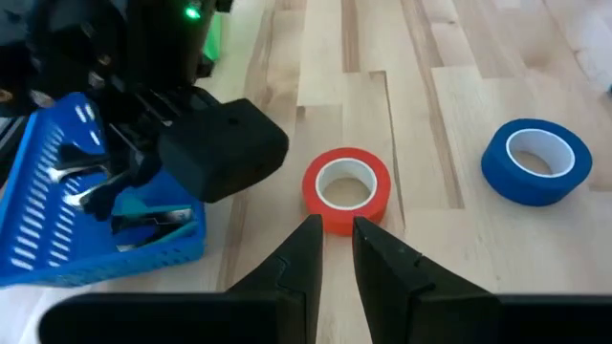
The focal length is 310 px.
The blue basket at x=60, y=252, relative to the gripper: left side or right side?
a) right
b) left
b) left

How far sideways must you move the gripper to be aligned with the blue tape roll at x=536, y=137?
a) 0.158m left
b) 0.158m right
b) 0.158m right

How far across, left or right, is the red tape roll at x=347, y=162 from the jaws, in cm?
1.8cm right

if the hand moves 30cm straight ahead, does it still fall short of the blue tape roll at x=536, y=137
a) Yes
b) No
b) No

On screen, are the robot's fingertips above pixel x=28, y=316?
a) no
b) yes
b) yes

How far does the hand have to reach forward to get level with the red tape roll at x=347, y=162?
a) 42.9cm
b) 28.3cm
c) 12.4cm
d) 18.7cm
c) 12.4cm

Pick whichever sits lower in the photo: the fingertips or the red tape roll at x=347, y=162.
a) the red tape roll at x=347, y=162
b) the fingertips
b) the fingertips

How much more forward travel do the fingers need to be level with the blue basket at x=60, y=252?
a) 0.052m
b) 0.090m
b) 0.090m

